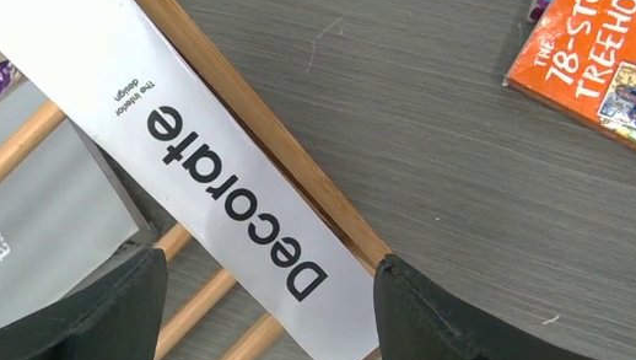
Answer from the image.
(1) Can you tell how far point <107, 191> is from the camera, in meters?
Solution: Close to 0.376 m.
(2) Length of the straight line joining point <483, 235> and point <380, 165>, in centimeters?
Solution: I'd say 9.0 cm.
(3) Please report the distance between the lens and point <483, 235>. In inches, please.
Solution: 15.4 in.
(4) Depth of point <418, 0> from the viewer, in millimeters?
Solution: Around 437 mm.
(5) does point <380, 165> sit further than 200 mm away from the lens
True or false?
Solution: True
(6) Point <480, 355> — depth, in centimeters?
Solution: I'd estimate 7.9 cm.
